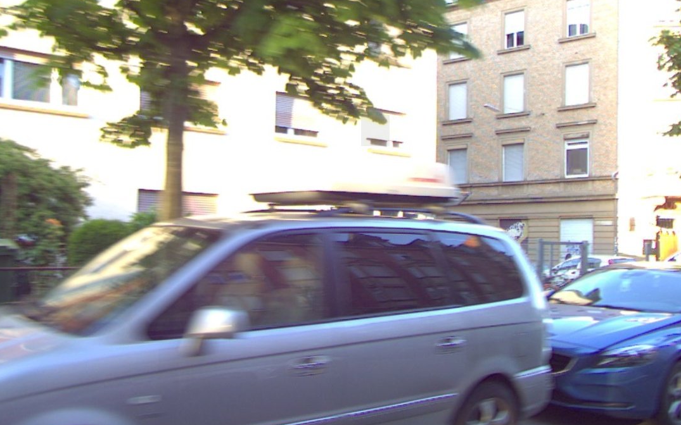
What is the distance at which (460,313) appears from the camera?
14.2ft

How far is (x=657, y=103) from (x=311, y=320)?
32.6 m

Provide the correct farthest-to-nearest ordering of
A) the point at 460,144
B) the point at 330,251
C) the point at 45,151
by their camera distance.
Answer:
the point at 460,144
the point at 45,151
the point at 330,251

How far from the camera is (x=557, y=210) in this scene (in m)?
33.6

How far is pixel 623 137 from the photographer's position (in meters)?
32.2

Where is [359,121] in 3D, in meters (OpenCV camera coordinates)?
(0.19, -0.97, 7.08)

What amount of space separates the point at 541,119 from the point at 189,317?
3354cm

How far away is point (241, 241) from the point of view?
342 centimetres

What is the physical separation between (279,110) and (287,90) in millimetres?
11313

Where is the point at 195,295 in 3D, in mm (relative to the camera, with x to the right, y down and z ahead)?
(-738, 406, 3086)

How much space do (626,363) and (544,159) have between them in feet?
97.9

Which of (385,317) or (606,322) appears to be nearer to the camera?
(385,317)

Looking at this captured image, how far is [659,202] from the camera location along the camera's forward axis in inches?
1255

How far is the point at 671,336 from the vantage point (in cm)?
584

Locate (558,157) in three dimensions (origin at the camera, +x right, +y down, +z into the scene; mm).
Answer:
(10909, -2662, 33705)

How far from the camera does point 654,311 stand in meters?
6.06

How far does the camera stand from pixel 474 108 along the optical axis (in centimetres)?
3612

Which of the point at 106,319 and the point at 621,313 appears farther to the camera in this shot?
the point at 621,313

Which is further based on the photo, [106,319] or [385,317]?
[385,317]

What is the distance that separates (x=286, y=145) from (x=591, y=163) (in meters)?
20.5

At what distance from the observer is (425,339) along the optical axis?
153 inches

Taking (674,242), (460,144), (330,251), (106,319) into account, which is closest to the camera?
(106,319)

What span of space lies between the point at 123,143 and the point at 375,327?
16.2 ft
